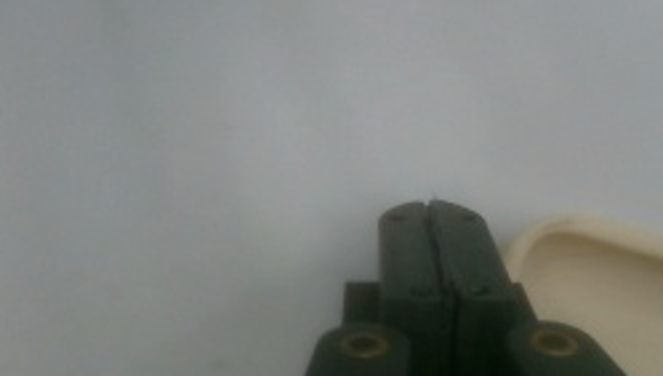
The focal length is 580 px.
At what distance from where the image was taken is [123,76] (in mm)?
128

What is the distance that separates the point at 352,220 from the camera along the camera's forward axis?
11.7 cm

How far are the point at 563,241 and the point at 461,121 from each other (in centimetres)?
3.8

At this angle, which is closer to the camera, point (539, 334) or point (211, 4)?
point (539, 334)

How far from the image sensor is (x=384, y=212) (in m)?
0.12

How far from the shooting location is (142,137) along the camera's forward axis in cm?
12.4

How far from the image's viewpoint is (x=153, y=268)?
11.5 centimetres

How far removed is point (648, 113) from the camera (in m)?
0.12

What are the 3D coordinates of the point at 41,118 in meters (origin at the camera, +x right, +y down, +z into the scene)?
(-0.060, -0.014, 0.126)

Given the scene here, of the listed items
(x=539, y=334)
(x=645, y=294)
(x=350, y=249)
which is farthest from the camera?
(x=350, y=249)

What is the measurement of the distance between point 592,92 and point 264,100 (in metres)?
0.07

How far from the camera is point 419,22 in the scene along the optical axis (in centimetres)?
13.1

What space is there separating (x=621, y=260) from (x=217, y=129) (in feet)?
0.27

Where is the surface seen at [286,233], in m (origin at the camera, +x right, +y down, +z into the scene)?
(-0.009, 0.009, 0.116)

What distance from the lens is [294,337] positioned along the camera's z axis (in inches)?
4.33

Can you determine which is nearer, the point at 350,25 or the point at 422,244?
the point at 422,244

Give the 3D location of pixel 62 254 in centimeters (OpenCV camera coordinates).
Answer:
(-5.2, 1.3, 11.6)

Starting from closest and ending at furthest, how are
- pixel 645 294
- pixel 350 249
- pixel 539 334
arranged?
pixel 539 334
pixel 645 294
pixel 350 249

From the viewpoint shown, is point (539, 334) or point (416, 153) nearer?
point (539, 334)

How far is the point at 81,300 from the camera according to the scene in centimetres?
11.4

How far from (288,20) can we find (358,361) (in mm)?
89

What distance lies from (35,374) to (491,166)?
0.10 m

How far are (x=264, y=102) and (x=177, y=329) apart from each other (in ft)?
0.16
